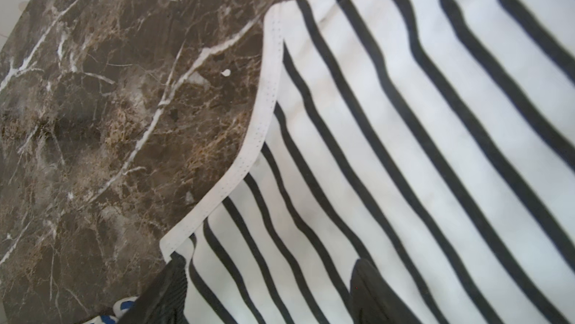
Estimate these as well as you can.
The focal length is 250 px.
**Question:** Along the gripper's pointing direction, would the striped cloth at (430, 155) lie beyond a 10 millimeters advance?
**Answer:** yep

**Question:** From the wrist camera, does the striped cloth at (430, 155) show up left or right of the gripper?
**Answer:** right

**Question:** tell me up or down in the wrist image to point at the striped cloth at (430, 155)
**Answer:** up

